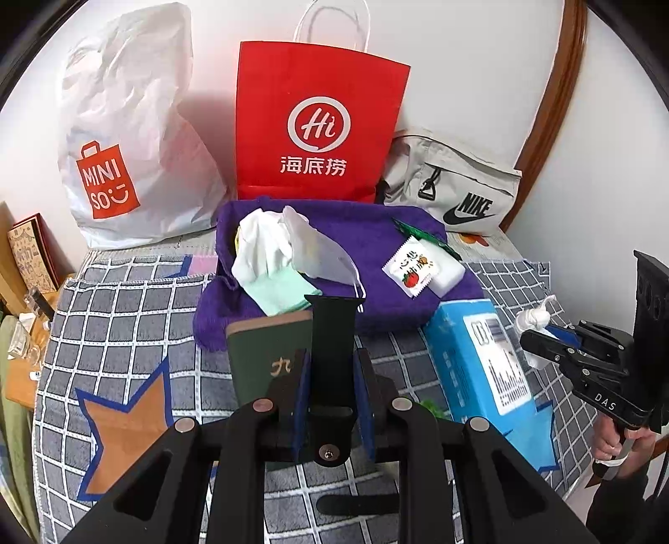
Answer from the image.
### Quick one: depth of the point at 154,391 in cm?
Judging by eye, the point at 154,391 is 19.2 centimetres from the camera.

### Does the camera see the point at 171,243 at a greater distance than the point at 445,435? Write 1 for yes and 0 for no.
1

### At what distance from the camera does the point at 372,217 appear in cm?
From the viewpoint of this photo, the point at 372,217 is 40.6 centimetres away.

